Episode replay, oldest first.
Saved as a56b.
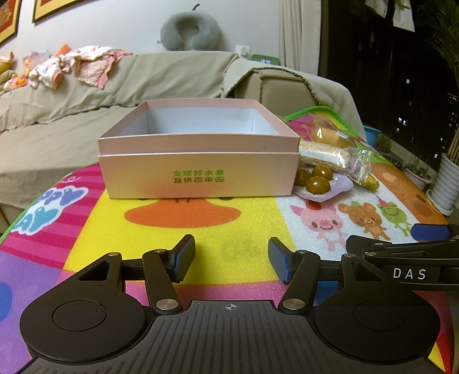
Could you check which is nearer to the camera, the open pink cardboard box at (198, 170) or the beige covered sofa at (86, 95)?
the open pink cardboard box
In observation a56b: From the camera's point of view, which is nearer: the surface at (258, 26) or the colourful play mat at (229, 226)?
the colourful play mat at (229, 226)
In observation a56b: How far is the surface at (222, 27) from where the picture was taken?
100.4 cm
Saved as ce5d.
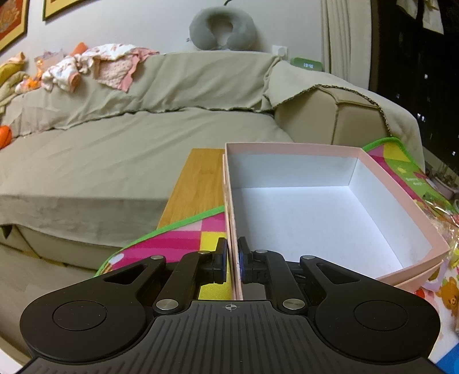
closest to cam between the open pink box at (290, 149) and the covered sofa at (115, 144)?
the open pink box
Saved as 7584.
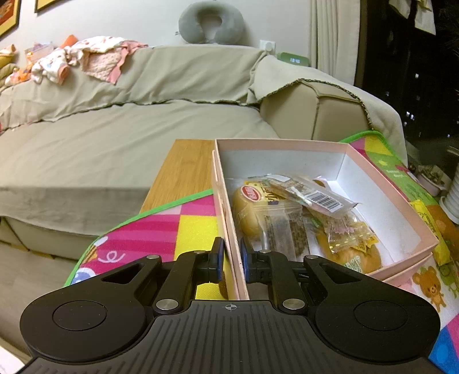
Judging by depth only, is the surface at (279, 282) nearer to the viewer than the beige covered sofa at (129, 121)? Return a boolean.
true
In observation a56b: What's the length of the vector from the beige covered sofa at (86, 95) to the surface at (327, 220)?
124.1 cm
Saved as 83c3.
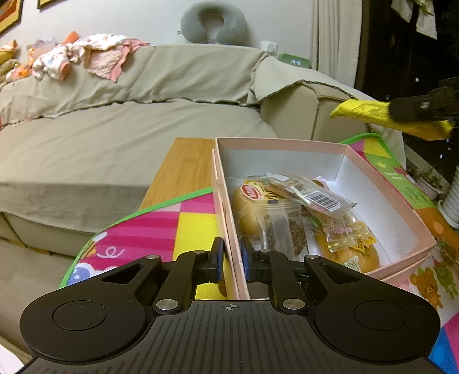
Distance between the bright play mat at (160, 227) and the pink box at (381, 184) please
25.9 cm
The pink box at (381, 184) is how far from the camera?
21.1 cm
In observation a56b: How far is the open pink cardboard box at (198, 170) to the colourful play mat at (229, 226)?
6.1 cm
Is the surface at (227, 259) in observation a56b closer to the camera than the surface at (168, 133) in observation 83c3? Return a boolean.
true
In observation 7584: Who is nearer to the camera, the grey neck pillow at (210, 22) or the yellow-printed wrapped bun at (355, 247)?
the yellow-printed wrapped bun
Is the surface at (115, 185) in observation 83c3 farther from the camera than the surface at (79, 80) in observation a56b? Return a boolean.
false
